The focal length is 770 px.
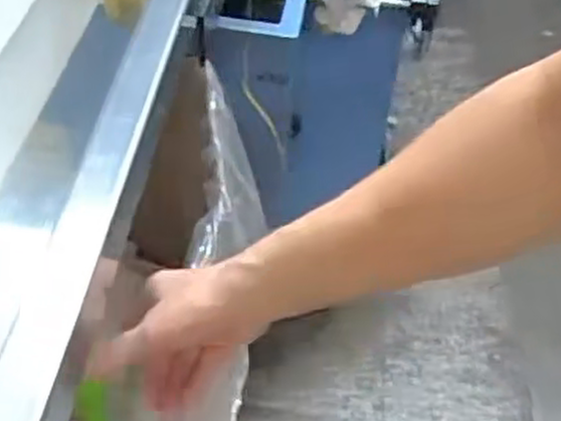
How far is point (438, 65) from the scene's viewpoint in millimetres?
2257

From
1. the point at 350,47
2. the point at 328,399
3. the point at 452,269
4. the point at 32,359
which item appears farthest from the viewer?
the point at 328,399

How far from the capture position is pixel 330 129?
1224 mm

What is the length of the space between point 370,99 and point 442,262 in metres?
0.748

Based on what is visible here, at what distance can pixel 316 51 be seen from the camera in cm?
110.2

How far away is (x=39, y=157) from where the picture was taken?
1127 millimetres

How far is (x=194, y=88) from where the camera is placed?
0.879 metres

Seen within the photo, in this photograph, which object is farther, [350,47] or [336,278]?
[350,47]

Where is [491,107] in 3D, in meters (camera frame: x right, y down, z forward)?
(0.119, -0.060, 0.452)

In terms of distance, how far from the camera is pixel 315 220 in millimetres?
497

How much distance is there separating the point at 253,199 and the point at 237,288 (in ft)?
1.126

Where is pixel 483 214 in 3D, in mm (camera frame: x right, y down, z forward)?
(113, 0, 455)

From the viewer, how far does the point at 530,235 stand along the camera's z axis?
0.455m

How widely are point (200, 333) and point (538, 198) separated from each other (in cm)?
23.1

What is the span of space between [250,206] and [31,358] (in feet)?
1.496

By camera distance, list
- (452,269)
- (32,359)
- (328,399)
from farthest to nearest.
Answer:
1. (328,399)
2. (452,269)
3. (32,359)

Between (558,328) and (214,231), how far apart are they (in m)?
1.003

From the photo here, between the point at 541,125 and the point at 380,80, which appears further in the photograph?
the point at 380,80

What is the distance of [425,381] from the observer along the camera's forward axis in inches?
60.93

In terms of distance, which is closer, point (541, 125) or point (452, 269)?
point (541, 125)

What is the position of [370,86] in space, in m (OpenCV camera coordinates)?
(0.136, -0.192, 1.188)

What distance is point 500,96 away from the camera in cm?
45.0
